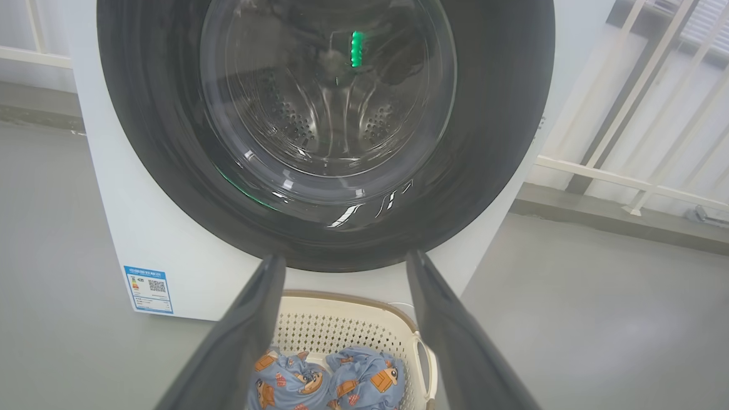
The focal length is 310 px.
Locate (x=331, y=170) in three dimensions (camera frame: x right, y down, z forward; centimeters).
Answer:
(-4.8, -5.0, 46.4)

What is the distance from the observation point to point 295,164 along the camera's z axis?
0.453m

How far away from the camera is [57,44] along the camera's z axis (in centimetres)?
109.0

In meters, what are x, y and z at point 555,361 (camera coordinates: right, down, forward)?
(0.451, 0.369, 0.697)

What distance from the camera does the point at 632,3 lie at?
117.0 cm

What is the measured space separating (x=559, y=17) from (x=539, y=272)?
2.857 ft

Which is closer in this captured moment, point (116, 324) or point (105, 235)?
point (116, 324)

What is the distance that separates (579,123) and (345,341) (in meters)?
1.434

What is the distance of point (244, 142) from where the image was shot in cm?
41.7

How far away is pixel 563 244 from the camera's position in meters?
1.236

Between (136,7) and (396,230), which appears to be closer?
(136,7)

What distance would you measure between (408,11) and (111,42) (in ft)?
1.034

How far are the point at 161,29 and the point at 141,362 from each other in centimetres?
50.7

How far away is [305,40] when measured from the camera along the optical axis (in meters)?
0.377

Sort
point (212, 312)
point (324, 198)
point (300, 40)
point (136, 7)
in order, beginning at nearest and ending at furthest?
1. point (136, 7)
2. point (300, 40)
3. point (324, 198)
4. point (212, 312)

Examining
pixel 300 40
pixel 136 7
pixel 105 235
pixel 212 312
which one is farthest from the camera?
pixel 105 235

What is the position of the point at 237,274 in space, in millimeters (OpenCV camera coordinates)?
(-213, 118, 504)

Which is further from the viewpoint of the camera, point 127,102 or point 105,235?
point 105,235

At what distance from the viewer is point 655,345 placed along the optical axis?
2.692 ft

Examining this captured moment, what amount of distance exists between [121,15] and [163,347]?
50.5 cm

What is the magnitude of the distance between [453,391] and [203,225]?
424 mm

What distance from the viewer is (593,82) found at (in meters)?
1.310

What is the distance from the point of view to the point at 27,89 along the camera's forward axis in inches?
47.29
